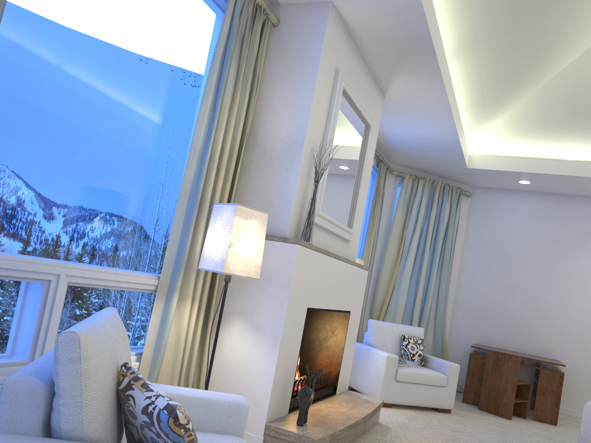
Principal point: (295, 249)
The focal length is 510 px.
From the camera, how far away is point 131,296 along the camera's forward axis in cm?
231

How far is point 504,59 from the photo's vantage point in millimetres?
4133

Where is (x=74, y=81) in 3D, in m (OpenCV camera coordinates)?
(-0.84, -0.64, 1.94)

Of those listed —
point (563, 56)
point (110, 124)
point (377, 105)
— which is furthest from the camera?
point (563, 56)

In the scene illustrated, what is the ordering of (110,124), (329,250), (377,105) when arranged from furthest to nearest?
(377,105) > (329,250) > (110,124)

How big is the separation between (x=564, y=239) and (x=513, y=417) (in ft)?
7.17

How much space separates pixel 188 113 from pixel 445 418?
3.36 meters

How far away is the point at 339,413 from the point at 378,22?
2.35 metres

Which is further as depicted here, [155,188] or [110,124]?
[155,188]

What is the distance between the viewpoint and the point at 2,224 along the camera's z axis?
1.76 meters

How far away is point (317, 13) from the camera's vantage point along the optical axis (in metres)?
2.90

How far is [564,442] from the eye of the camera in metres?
4.32

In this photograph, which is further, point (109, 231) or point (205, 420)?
point (109, 231)

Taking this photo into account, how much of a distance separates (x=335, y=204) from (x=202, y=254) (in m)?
1.24

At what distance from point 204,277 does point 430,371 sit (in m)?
2.78

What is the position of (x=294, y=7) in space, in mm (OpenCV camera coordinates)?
(-8, -1403, 2964)

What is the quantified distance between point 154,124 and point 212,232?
0.57 metres

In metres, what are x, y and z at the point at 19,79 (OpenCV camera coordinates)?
(-0.94, -0.58, 1.74)

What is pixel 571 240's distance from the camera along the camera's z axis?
5873 millimetres

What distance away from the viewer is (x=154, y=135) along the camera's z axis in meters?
2.39

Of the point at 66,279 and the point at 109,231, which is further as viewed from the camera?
the point at 109,231

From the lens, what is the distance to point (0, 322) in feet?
5.71

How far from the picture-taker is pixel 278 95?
2.92m
